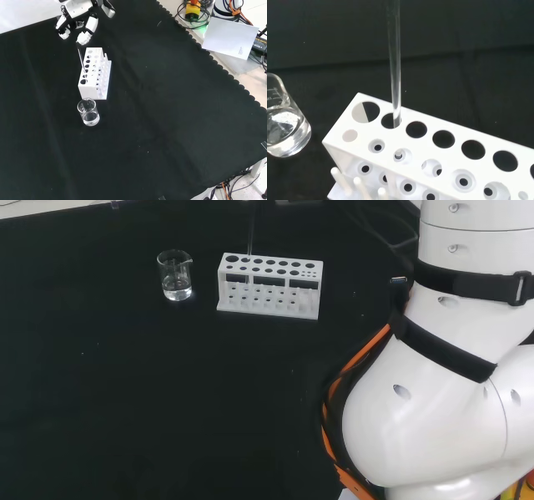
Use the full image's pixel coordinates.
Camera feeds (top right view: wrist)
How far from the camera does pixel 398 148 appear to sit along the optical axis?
0.244 meters

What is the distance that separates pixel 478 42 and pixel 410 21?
0.143 meters

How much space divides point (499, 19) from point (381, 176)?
38.0 cm

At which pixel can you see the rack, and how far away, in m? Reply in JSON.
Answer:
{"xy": [442, 167], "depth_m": 0.228}

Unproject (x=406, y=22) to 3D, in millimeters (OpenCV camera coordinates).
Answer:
(9, -157, 516)

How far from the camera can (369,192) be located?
299 millimetres

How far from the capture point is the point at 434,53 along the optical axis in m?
0.453

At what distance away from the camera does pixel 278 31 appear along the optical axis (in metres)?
0.528

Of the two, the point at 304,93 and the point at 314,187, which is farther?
the point at 304,93

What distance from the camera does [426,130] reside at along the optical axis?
258 millimetres

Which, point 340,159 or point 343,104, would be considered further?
point 343,104

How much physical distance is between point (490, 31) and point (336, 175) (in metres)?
0.381

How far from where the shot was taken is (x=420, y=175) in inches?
8.85

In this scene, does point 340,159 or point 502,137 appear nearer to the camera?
point 340,159

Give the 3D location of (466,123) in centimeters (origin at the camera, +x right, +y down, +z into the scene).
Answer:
(9.1, 3.2, 35.8)

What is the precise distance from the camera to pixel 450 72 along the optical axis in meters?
0.421

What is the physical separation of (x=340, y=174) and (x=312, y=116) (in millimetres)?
153

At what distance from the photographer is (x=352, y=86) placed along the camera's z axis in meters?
0.418
